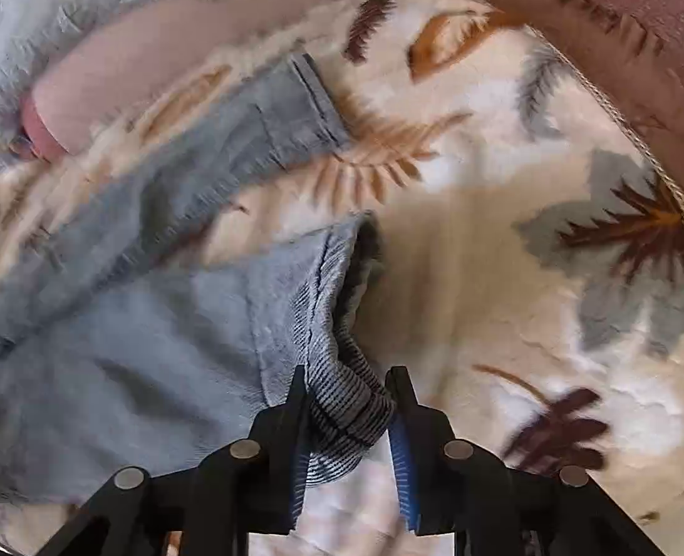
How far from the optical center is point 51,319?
30.4cm

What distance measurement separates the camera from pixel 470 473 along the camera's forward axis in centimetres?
6.8

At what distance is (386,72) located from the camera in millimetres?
316

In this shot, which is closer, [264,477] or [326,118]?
[264,477]

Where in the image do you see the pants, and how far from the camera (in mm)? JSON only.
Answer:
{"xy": [139, 334], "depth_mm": 244}

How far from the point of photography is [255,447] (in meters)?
0.076

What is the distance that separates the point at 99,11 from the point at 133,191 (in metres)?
0.463

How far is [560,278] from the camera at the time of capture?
0.173 m

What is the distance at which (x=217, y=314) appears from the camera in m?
0.228

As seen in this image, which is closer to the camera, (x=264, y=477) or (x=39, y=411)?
(x=264, y=477)

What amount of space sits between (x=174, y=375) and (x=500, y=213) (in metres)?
0.217

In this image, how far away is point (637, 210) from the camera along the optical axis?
172mm

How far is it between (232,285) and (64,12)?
66.1 centimetres

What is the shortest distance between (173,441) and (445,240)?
0.194 metres

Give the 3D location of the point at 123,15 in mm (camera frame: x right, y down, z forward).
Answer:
(-391, -463, 484)

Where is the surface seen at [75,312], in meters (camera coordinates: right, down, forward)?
(-0.248, 0.033, 0.296)

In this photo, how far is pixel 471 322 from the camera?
0.595 ft

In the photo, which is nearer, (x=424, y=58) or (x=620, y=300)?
(x=620, y=300)
